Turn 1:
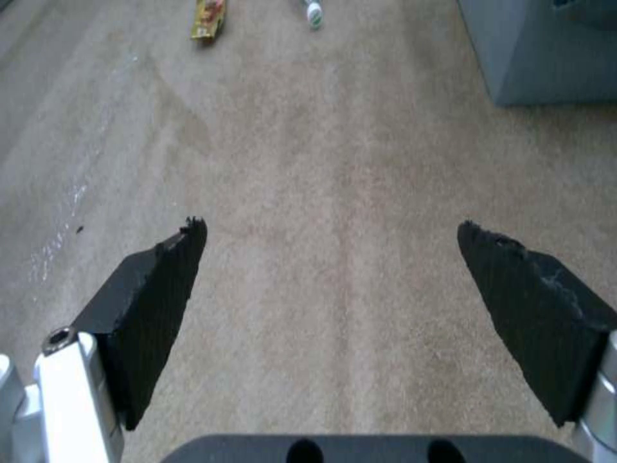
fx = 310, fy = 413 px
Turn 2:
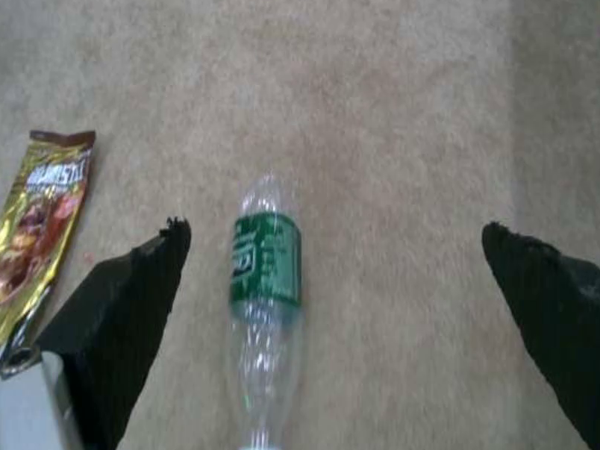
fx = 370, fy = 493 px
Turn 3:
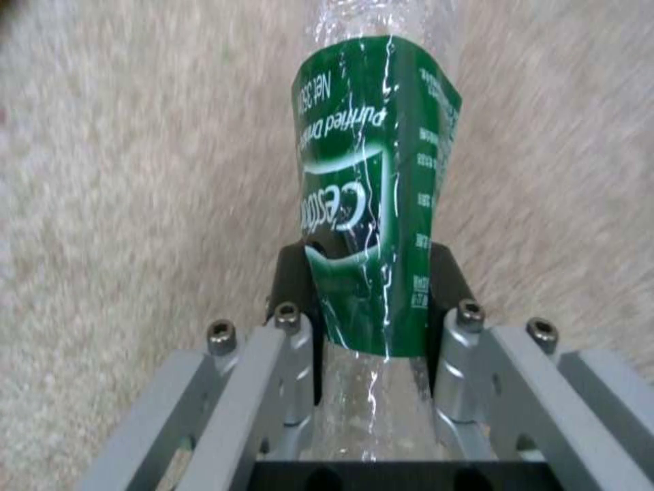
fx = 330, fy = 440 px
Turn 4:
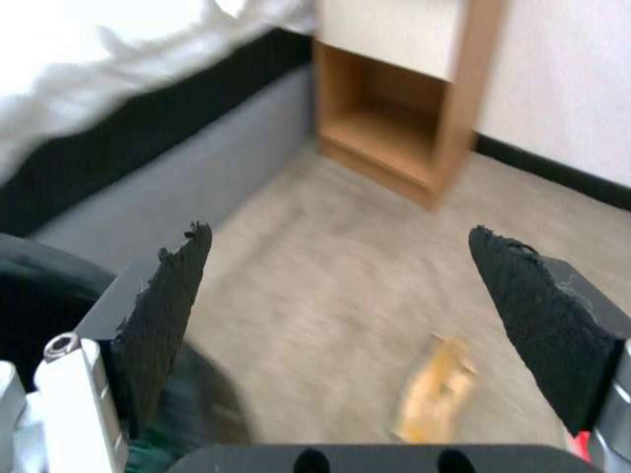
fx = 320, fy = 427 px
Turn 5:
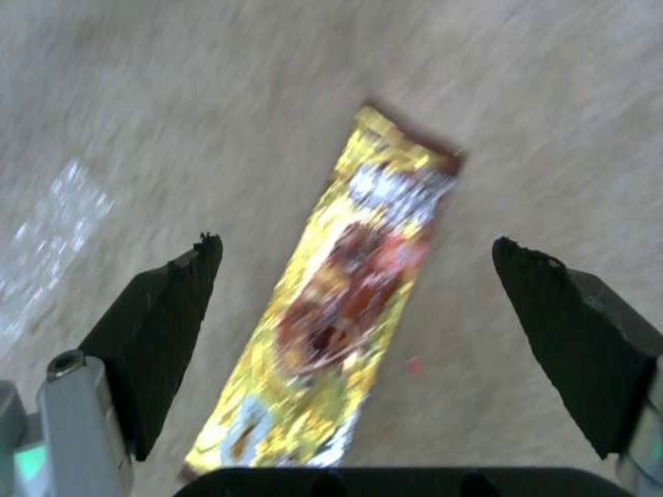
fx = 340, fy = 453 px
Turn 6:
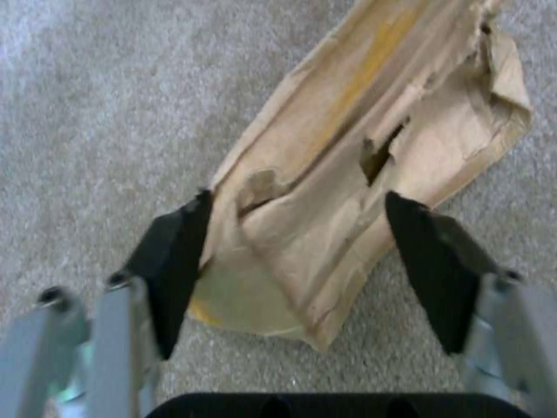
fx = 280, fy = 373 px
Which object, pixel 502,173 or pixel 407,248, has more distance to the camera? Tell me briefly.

Pixel 502,173.

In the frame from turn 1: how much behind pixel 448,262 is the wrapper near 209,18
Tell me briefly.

Just about 33.8 cm.

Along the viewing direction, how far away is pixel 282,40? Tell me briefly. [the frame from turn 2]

It's about 46.4 cm away.

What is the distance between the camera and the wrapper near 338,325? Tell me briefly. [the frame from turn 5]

About 20.1 cm.

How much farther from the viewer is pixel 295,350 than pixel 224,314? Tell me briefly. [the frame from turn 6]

The gap is 2.2 cm.

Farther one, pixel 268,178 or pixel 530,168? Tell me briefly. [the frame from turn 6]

It's pixel 530,168.

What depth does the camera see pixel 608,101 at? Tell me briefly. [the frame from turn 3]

18.4 cm.

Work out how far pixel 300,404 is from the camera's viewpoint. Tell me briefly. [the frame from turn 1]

Roughly 34.3 cm.

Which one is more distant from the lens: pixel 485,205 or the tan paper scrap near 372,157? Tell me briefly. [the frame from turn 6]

My answer is pixel 485,205.

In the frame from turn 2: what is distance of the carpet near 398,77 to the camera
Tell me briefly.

Depth: 43.3 cm.

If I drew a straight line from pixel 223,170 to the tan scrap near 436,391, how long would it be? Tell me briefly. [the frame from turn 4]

It's about 65.2 cm.

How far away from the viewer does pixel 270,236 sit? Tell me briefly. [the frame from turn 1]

The depth is 44.8 cm.

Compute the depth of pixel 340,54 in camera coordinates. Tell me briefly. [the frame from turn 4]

That's 103.0 cm.

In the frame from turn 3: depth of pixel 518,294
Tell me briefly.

15.9 cm.

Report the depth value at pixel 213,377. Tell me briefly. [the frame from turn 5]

21.0 cm or so.

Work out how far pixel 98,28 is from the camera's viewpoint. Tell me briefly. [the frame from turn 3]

It's about 17.3 cm away.

